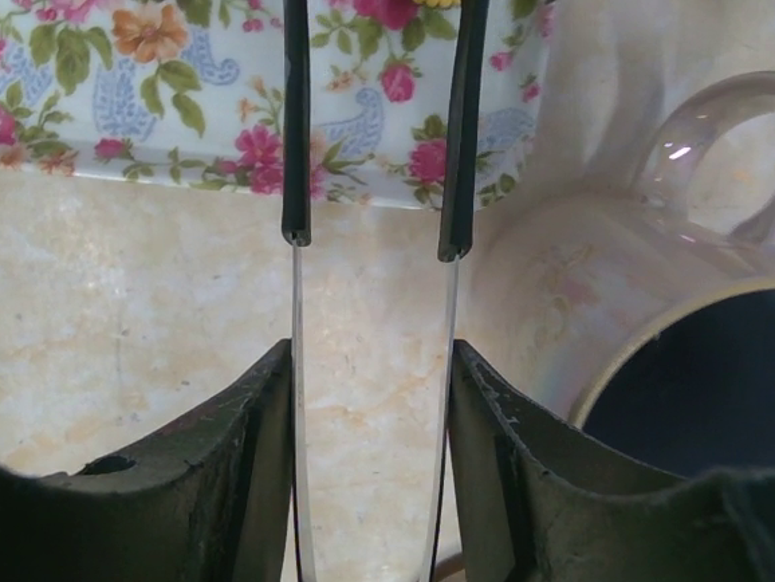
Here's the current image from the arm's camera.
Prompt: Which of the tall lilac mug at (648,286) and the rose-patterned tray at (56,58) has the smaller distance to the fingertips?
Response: The tall lilac mug.

